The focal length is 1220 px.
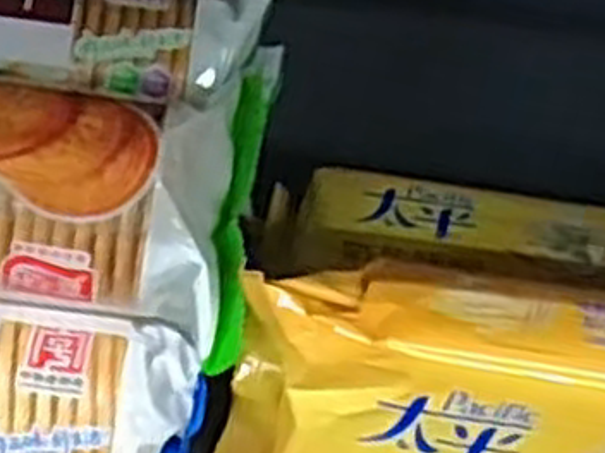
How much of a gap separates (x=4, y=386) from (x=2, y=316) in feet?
0.072

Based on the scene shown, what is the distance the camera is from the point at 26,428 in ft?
1.008

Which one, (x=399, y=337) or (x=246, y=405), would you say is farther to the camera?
(x=246, y=405)

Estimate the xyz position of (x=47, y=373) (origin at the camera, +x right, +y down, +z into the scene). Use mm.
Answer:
(-66, 38, 311)

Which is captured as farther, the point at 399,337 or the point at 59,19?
the point at 59,19

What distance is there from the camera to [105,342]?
0.318 meters

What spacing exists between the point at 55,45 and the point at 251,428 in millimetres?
122

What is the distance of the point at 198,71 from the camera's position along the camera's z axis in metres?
0.348

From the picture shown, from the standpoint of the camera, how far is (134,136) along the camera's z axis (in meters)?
0.307

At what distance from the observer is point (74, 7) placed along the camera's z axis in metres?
0.349

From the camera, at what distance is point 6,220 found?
0.990 feet

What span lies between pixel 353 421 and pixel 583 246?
0.129 m

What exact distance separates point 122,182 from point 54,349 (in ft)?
0.162

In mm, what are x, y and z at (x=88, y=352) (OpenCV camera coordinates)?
(-56, 33, 316)

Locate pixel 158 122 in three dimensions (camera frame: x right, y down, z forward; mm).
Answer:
(-37, -27, 312)

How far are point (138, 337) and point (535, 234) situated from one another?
0.143 metres

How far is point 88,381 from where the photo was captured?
312 mm

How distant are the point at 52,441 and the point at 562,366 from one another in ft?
0.419

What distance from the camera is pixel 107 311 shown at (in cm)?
31.8

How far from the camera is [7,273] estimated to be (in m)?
0.310
